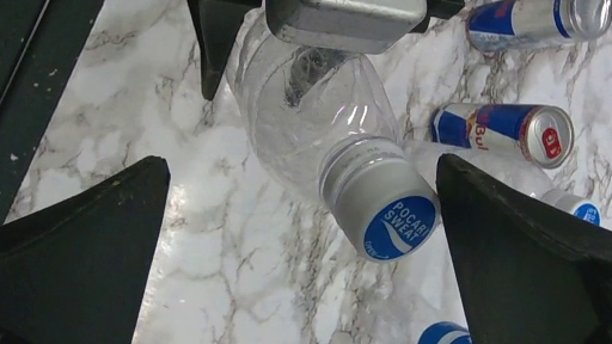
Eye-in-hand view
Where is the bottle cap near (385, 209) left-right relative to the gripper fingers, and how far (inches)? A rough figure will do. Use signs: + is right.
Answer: +1
